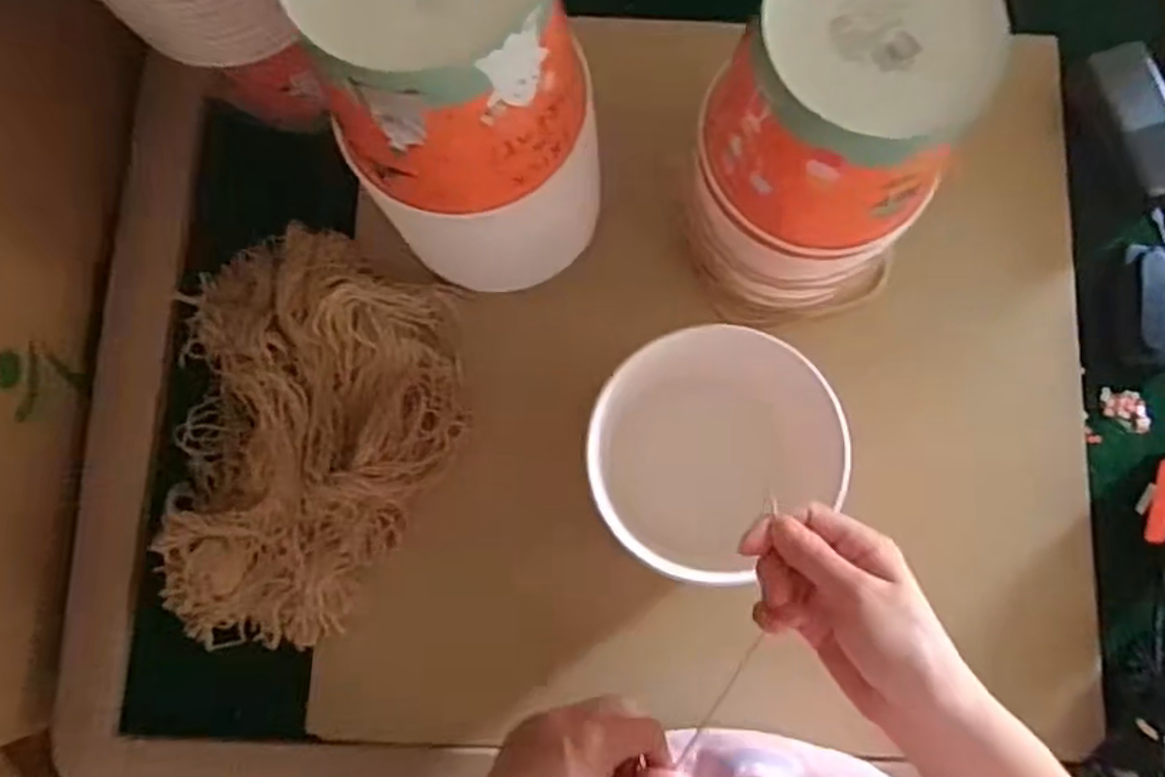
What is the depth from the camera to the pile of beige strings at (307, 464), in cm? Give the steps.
Edges: (307, 227), (307, 651)
Actual size across the line of sight ≈ 31.7 cm
Size in pixels = 651 - 227 = 424 px
Focal length ≈ 830 px
Distance from the camera = focal length * actual size / size in pixels = 830 * 31.7 / 424 = 62.1 cm
